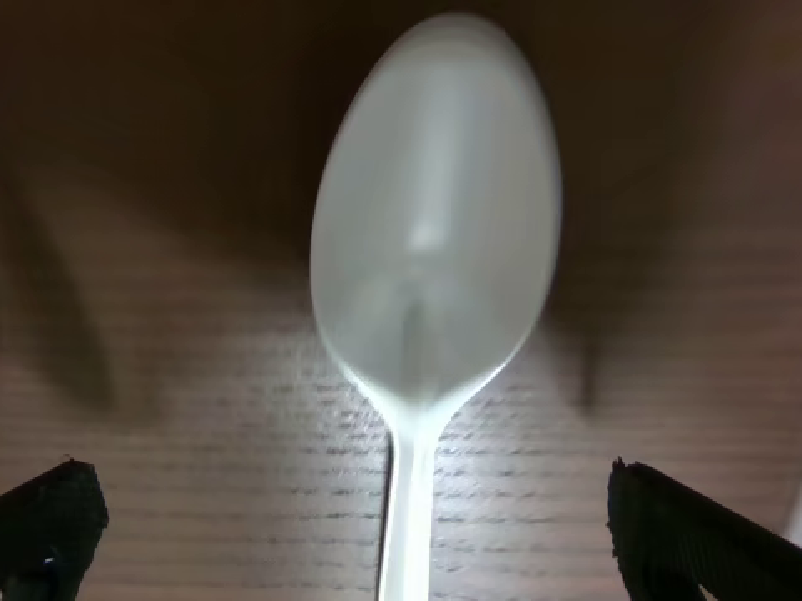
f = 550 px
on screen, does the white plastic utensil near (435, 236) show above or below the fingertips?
Above.

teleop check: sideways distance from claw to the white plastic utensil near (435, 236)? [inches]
0.5 inches to the right.

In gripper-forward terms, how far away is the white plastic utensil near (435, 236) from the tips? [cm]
About 0.7 centimeters.

